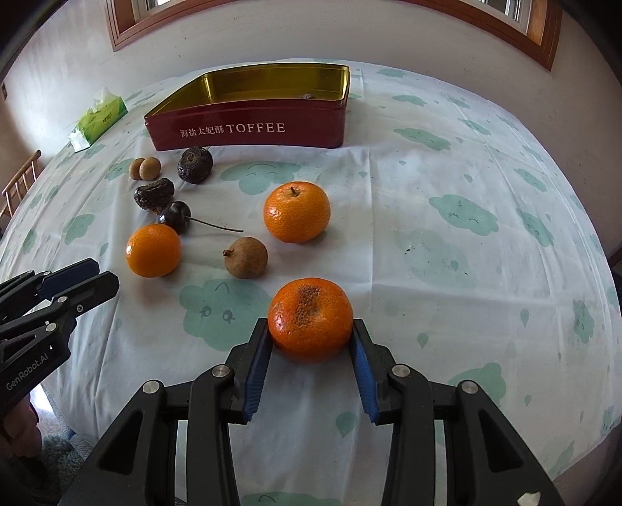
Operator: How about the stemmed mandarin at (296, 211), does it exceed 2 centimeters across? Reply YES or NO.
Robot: YES
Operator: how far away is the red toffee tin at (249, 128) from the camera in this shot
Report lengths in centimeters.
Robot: roughly 20.5 centimeters
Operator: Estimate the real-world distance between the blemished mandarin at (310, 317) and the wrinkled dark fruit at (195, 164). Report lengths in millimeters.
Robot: roughly 170 millimeters
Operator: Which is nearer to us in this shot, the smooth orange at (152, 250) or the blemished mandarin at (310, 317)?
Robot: the blemished mandarin
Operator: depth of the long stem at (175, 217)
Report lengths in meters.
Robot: roughly 0.149 meters
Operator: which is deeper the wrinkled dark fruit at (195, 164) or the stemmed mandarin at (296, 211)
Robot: the wrinkled dark fruit
